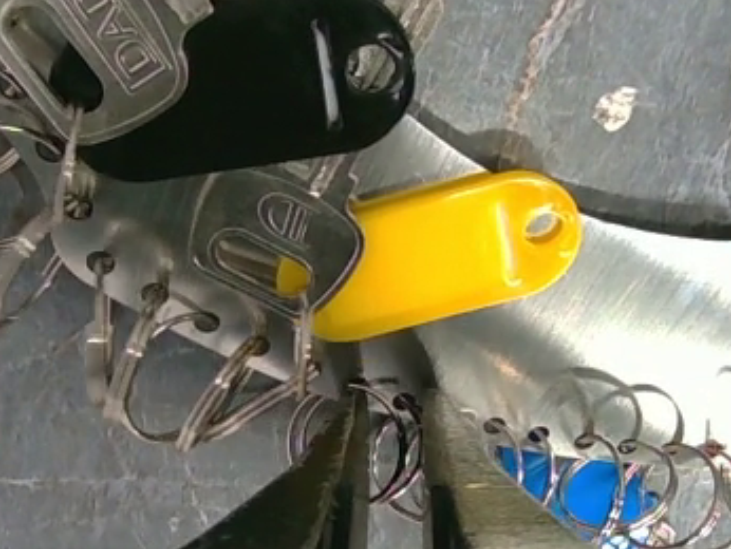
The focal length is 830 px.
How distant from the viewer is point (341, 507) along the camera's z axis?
0.296 feet

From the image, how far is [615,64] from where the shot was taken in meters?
0.126

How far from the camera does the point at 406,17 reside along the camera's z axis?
117mm

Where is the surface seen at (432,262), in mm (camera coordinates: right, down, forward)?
(10, -2, 128)

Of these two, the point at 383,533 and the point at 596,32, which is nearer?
the point at 596,32

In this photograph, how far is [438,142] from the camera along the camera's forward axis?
126mm

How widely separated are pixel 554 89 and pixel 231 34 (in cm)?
5.1

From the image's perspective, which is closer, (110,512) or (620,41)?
(620,41)

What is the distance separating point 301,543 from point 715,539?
144 mm

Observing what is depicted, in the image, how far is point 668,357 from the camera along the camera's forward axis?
152 millimetres

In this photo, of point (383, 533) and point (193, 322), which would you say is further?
point (383, 533)

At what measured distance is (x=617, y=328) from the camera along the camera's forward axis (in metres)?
0.148

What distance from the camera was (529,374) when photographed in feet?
0.492

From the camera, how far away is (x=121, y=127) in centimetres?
10.8

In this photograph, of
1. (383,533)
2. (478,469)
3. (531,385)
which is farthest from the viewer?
(383,533)

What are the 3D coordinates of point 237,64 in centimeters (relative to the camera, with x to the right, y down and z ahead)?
(-1.6, -2.7, 10.6)

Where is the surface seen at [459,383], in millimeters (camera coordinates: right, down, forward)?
(17, 20, 148)

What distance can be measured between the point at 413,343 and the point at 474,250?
23 millimetres

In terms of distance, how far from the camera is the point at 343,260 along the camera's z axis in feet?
0.397

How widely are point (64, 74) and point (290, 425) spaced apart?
7.5 cm

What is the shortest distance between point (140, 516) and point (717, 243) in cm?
11.8

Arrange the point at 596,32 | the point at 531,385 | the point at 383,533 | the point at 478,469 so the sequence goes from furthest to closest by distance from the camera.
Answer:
the point at 383,533 > the point at 531,385 > the point at 596,32 > the point at 478,469
